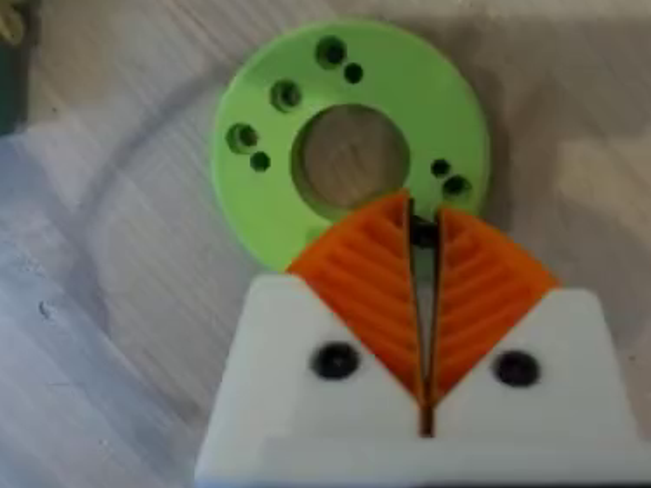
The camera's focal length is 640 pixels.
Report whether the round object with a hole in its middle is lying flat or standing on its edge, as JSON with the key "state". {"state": "lying flat"}
Ranking the point at 485,445 and the green disc located at 353,155 by distance from the camera, which comes out farther? green disc located at 353,155
Tell me the distance from the camera to the point at 631,117. (Unit: cm) Digits only. 20.4
i need the depth for the point at 624,278
(Unit: cm) Digits only. 22.0
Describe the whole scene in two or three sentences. A bright green ring with a large central hole and several smaller dark holes lies on a pale, streaky surface. A white gripper with two orange ribbed fingers reaches in from the bottom of the view, overlapping the ring's lower edge. Soft shadows fall across the surface, and part of a dark green object shows at the upper left edge.
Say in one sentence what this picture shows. A gripper with orange ribbed fingers is positioned at the edge of a green ring-shaped part with several small holes, which lies on a pale surface.
